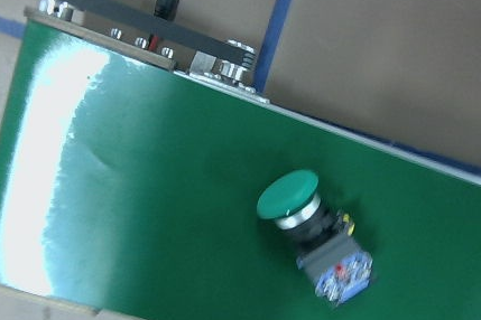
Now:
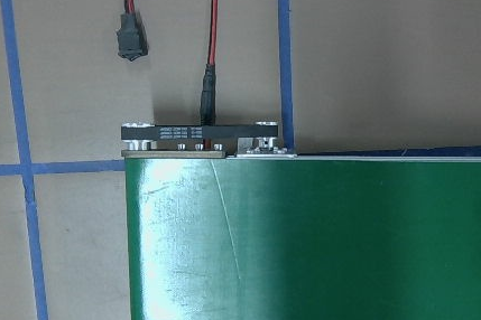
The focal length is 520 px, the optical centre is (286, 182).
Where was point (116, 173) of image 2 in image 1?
[11, 41]
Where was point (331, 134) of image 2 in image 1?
[314, 91]
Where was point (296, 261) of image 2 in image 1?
[223, 237]
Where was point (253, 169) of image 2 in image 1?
[207, 100]
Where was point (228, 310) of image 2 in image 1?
[111, 273]
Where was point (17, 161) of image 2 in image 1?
out of view
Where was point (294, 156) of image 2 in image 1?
[264, 101]
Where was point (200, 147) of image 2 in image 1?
[142, 43]
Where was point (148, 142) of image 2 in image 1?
[70, 9]
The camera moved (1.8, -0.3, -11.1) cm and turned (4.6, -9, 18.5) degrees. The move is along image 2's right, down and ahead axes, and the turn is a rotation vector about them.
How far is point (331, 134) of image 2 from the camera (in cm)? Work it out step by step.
Same point in image 1: (314, 91)
Lens distortion: small
Corrected for the turn = (314, 91) rotated by (-4.6, 9, -18.5) degrees = (371, 114)
Parallax in x = 371 - 331 = 40 px
Pixels from centre = 371 - 286 = 85 px
Depth = (focal length * move right - pixels from centre * move ahead) / parallax = (520 * 1.8 - 85 * (-11.1)) / 40 = (936 - (-943.5)) / 40 = 1879.5 / 40 = 47.0 cm
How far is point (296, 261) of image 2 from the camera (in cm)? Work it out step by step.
Same point in image 1: (223, 237)
Lens distortion: small
Corrected for the turn = (223, 237) rotated by (-4.6, 9, -18.5) degrees = (331, 283)
Parallax in x = 331 - 296 = 35 px
Pixels from centre = 331 - 286 = 45 px
Depth = (focal length * move right - pixels from centre * move ahead) / parallax = (520 * 1.8 - 45 * (-11.1)) / 35 = (936 - (-499.5)) / 35 = 1435.5 / 35 = 41.0 cm
